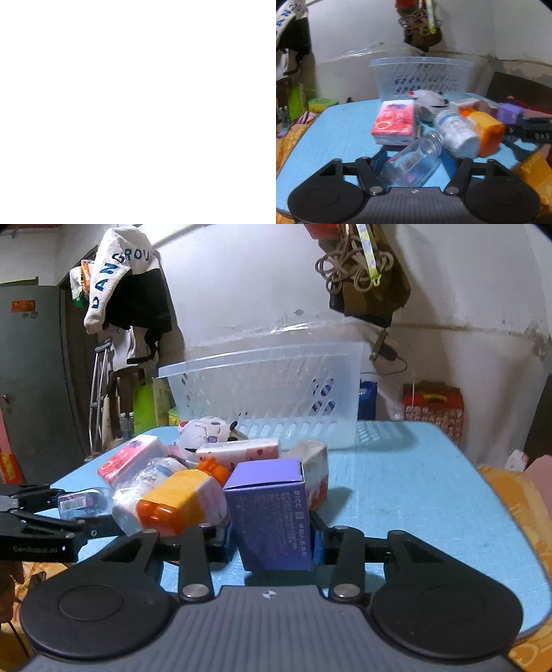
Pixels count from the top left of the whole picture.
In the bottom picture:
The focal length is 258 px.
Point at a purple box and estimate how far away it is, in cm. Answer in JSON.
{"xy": [271, 514], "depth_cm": 10.9}
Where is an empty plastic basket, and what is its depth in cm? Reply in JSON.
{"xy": [269, 396], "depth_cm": 29.7}
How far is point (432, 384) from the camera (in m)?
0.871
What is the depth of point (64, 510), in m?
0.166
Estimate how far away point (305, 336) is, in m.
0.994
